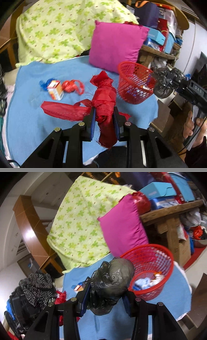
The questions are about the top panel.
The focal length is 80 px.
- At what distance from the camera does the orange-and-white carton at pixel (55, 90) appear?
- That's 291 millimetres.
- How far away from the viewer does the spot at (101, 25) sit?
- Depth: 428 millimetres.
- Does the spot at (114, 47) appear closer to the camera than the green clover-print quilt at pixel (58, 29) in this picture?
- Yes
